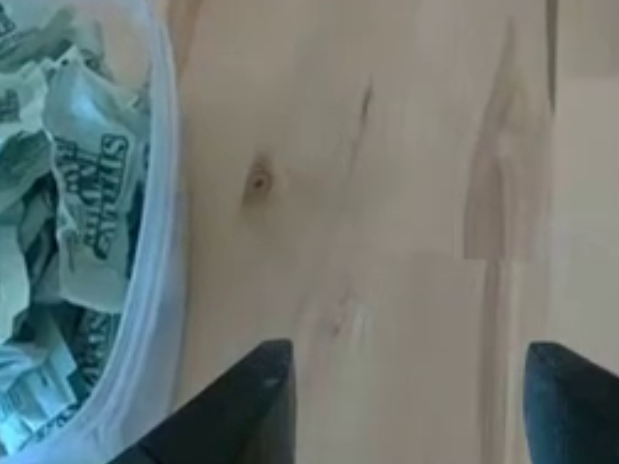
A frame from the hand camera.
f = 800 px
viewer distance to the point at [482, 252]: 0.212 m.
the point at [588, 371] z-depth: 0.094 m.
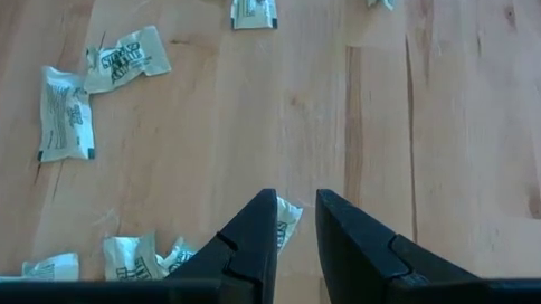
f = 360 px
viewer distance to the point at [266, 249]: 0.069 m.
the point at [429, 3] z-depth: 0.270 m.
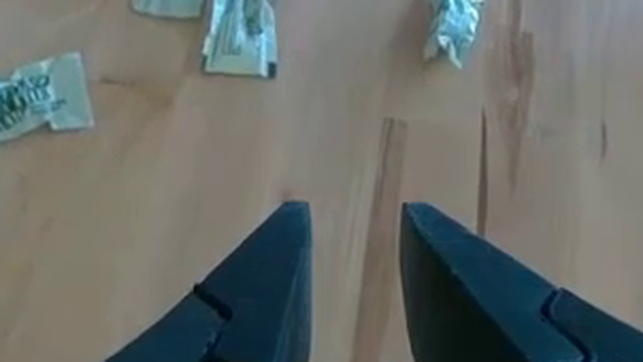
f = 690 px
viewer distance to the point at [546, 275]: 0.279 m.
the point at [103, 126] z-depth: 0.277 m.
